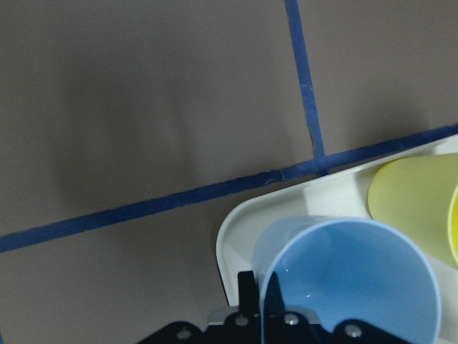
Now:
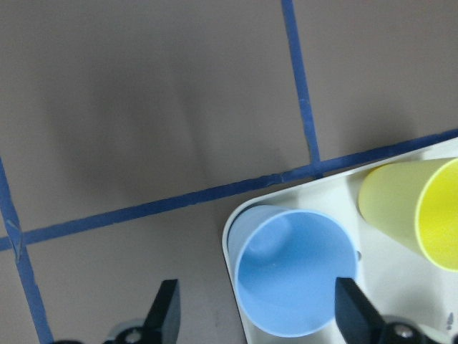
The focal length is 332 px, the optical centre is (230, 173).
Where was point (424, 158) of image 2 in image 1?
[438, 152]
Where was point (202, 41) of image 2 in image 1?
[189, 16]
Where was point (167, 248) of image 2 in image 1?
[150, 258]
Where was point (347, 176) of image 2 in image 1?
[355, 173]
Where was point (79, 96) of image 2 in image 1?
[42, 79]
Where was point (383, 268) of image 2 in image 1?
hidden
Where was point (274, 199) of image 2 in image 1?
[274, 200]
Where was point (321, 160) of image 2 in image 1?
[326, 154]
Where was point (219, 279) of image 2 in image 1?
[211, 294]
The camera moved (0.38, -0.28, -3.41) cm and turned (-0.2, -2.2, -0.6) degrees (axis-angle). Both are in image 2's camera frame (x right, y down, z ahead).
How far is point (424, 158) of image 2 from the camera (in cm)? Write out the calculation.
Same point in image 1: (438, 152)
Lens distortion: small
Without the rotation = (438, 152) rotated by (0.2, 2.2, 0.6) degrees = (456, 153)
Parallax in x = 456 - 424 = 32 px
Pixels from centre = 456 - 230 = 226 px
Depth = (focal length × move right - pixels from centre × move ahead) / parallax = (332 × 0.38 - 226 × (-3.41)) / 32 = (126.16 - (-770.66)) / 32 = 896.82 / 32 = 28.0 cm
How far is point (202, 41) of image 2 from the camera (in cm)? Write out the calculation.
Same point in image 1: (189, 16)
Lens distortion: small
Without the rotation = (189, 16) rotated by (0.2, 2.2, 0.6) degrees = (203, 15)
Parallax in y = 15 - 41 = -26 px
Pixels from centre = 15 - 173 = -158 px
Depth = (focal length × move down - pixels from centre × move ahead) / parallax = (332 × (-0.28) - (-158) × (-3.41)) / (-26) = (-92.96 - 538.78) / (-26) = -631.74 / (-26) = 24.3 cm
